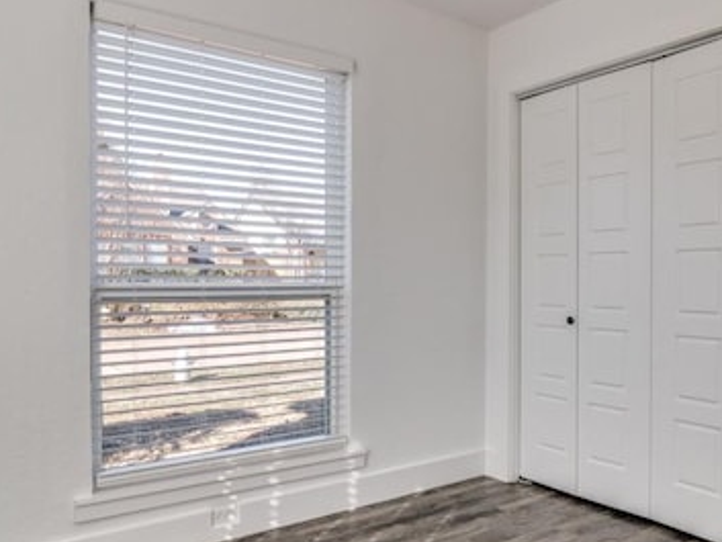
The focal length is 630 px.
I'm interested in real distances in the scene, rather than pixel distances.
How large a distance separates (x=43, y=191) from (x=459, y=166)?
7.09ft

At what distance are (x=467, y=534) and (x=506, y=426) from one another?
91 cm

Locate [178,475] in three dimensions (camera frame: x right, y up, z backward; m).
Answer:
(-0.79, -0.89, -2.77)

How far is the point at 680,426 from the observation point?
9.37ft

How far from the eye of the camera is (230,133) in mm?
2947

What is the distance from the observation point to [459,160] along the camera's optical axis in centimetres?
370

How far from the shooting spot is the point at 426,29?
11.8 ft

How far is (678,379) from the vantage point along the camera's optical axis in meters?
2.87

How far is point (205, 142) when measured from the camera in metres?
2.88

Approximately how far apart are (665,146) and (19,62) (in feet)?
9.13

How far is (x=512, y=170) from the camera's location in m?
3.68

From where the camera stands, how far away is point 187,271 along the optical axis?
9.29ft

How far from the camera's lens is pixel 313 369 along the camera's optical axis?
3208 mm

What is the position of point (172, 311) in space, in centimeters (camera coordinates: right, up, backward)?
(-82, -18, -281)

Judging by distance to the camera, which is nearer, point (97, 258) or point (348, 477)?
point (97, 258)

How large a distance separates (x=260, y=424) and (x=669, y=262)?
210 cm

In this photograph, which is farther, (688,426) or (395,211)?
(395,211)

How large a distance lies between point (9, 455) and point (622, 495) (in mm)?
2778

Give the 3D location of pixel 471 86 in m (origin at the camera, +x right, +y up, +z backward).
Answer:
(0.66, 1.09, -3.77)

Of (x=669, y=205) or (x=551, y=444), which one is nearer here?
(x=669, y=205)

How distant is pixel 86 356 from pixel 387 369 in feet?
4.88
